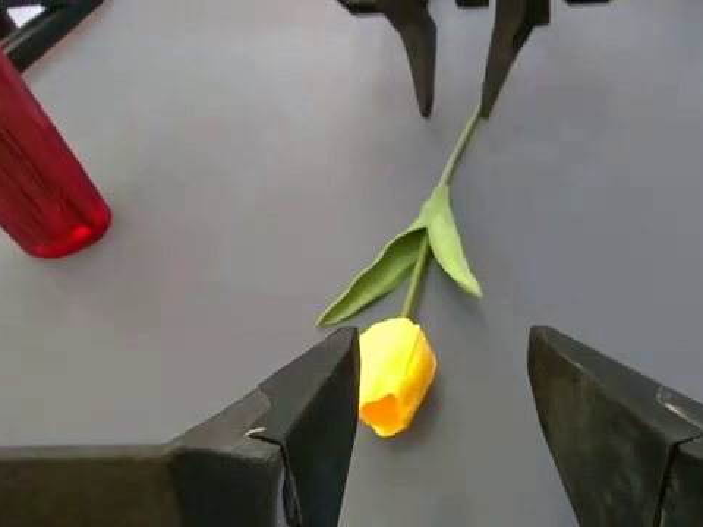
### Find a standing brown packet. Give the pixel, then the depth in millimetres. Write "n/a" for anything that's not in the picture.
n/a

### At what distance from the camera does the point at (279, 160) appear, in millimetres?
It's about 338 millimeters away.

### How far back from the lens is the yellow tulip at pixel (396, 375), in millimetres? Write "n/a" for anything that's not in the picture.
The camera is 180 millimeters from the yellow tulip at pixel (396, 375).

